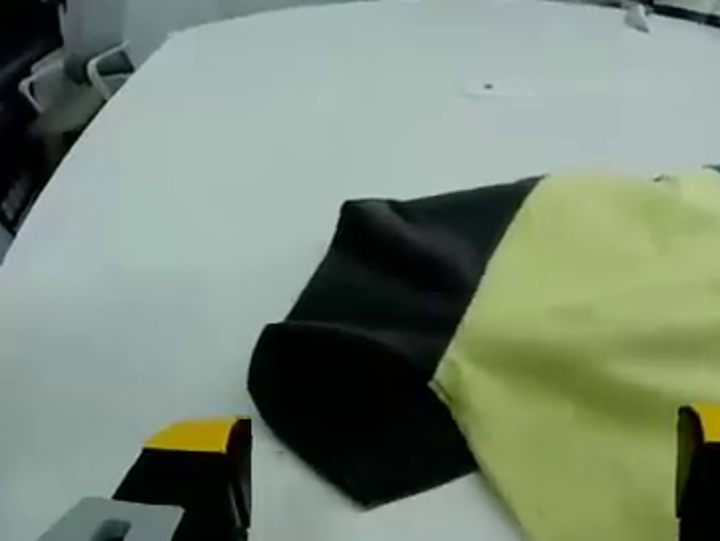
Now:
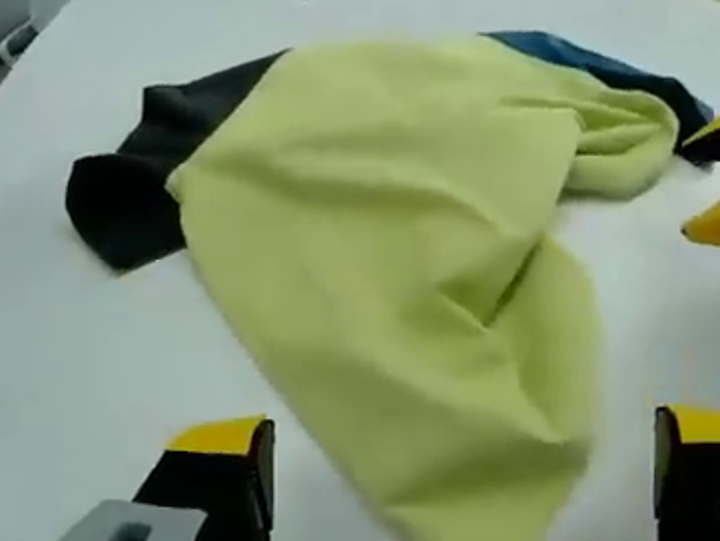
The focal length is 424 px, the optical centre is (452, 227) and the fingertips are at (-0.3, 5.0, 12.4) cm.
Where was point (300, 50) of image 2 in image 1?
[551, 183]
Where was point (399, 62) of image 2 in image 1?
[655, 208]
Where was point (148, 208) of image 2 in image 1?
[392, 405]
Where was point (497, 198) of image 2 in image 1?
out of view
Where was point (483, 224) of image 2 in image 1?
out of view
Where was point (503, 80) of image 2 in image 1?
out of view
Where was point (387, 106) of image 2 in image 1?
[662, 271]
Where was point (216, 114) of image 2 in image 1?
[468, 267]
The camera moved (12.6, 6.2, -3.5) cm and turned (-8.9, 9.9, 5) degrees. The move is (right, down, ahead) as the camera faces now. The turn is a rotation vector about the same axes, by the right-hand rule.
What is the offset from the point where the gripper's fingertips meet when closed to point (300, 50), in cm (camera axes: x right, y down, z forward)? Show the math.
Match in image 1: (551, 183)
Lens distortion: too large to triangulate
Depth by eye: about 28.3 cm
Right of the camera: about -11.4 cm
Down from the camera: about -13.2 cm
Offset = (right, down, depth) - fingertips = (-11.4, -13.2, 28.3) - (-0.3, 5.0, 12.4) = (-11.1, -18.2, 15.9) cm
Between the fingers? no
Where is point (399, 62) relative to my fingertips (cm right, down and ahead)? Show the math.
Match in image 1: (655, 208)
Lens distortion: too large to triangulate
Depth by eye: about 29.8 cm
Right of the camera: about -3.9 cm
Down from the camera: about -12.3 cm
Offset = (right, down, depth) - fingertips = (-3.9, -12.3, 29.8) - (-0.3, 5.0, 12.4) = (-3.6, -17.3, 17.4) cm
Between the fingers? no
